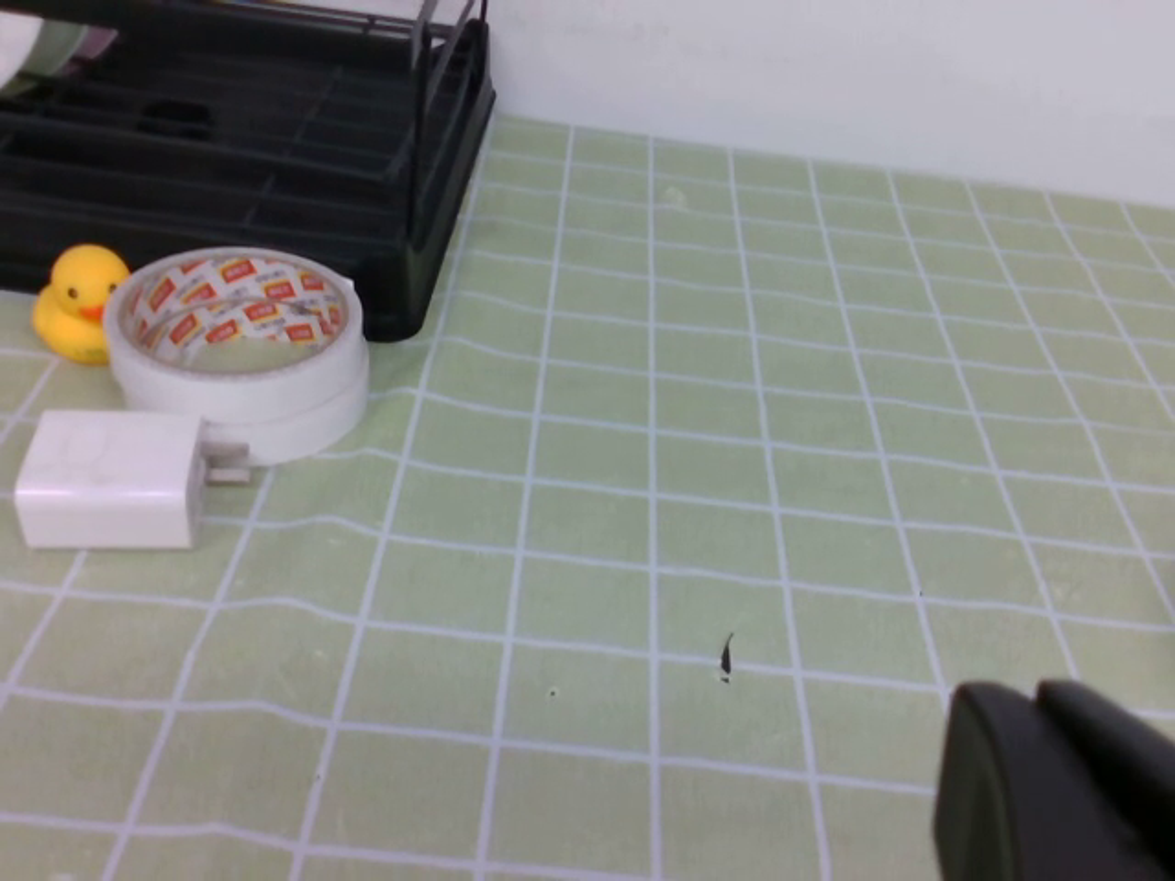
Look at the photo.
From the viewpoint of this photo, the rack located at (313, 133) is 0.59 meters away.
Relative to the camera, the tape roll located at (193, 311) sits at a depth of 0.45 meters.
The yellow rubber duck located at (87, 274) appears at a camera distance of 0.43 meters.
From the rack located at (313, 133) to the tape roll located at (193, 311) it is 0.18 meters.
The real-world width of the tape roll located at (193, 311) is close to 0.09 meters.
